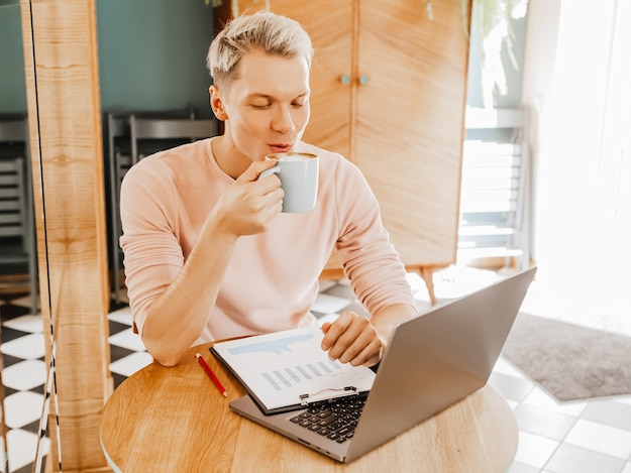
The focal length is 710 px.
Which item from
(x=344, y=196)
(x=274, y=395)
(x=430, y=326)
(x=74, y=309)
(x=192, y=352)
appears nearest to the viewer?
(x=430, y=326)

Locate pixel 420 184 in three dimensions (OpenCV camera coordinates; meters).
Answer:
(0.53, -0.26, 3.55)

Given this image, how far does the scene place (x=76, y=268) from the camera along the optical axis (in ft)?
6.39

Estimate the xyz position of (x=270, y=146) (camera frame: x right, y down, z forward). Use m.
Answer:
(-0.09, -0.18, 1.44)

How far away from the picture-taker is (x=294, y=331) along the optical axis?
1353mm

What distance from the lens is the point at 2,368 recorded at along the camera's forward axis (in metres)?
0.76

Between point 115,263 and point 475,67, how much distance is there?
7.89 ft

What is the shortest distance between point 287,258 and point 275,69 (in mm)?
411

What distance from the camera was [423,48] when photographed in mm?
3368

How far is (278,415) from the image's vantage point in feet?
3.48

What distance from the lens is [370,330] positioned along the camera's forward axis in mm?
1186

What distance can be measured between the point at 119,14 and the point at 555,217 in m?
2.80

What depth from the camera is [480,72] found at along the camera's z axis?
4.29 metres

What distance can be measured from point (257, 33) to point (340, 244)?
0.51 meters

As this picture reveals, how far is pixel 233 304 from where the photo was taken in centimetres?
152

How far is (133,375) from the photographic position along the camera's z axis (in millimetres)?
1236

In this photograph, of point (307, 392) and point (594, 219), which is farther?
point (594, 219)

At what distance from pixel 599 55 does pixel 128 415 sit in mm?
3790

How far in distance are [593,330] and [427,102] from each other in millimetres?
1376

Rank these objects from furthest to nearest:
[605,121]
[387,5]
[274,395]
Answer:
[605,121] > [387,5] > [274,395]

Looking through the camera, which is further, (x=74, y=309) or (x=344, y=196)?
(x=74, y=309)

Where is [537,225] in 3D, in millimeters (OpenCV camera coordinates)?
(1382, -69, 4392)

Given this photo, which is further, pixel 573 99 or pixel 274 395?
pixel 573 99
